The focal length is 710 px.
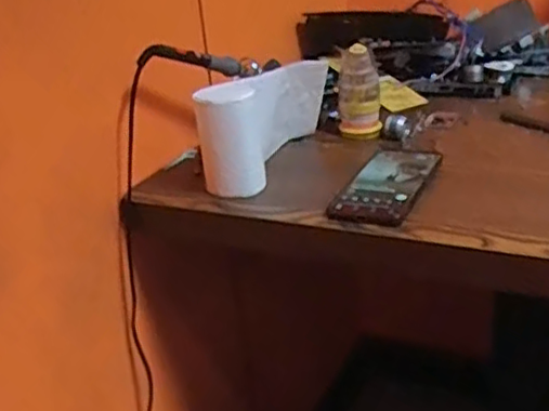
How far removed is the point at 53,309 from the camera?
67.6cm

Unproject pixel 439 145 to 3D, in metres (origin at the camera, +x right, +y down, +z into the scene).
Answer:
(0.182, -0.066, 0.775)

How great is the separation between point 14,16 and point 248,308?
57.8 cm

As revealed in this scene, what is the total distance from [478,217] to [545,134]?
8.34 inches

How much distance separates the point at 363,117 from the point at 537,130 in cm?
19.5

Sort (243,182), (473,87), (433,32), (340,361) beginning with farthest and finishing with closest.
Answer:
(340,361)
(433,32)
(473,87)
(243,182)

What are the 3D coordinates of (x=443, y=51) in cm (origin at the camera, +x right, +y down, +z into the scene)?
(24.6, -22.5, 102.2)

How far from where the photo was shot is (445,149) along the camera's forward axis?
74.9 cm

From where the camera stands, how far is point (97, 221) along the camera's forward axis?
0.78 meters

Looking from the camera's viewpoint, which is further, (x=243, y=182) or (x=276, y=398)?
(x=276, y=398)

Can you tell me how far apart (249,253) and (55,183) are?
340mm

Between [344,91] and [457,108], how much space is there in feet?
0.57

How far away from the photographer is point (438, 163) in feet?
2.35

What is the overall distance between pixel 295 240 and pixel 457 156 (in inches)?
14.55

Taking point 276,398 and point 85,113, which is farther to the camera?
point 276,398

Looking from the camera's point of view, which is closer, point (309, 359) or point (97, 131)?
point (97, 131)

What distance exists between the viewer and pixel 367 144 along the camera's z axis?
83.4cm

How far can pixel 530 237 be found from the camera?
587mm

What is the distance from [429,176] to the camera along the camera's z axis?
69.0 centimetres

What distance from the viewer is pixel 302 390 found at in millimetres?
1172

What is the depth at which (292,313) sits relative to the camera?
1098mm

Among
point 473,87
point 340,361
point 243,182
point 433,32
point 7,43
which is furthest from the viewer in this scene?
point 340,361

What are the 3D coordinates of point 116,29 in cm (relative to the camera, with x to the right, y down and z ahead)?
(-15.6, -17.3, 70.0)
